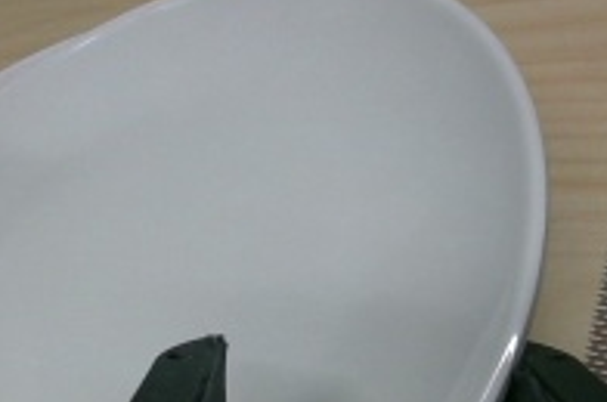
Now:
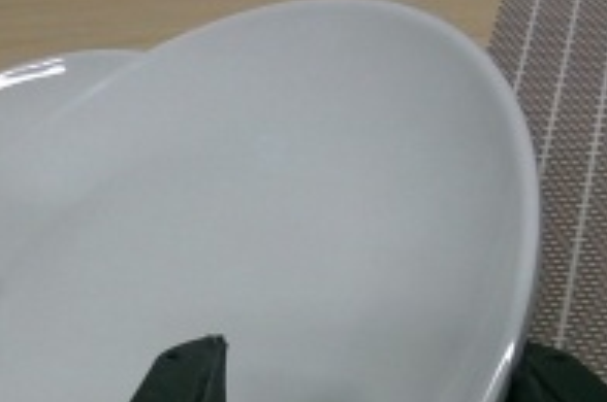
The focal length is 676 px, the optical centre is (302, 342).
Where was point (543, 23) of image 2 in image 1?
out of view
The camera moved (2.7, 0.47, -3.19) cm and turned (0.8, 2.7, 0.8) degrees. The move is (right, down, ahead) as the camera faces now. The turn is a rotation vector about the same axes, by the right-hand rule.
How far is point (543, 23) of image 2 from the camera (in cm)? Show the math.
Match in image 1: out of view, so can't triangulate
Estimated depth ≈ 22.1 cm
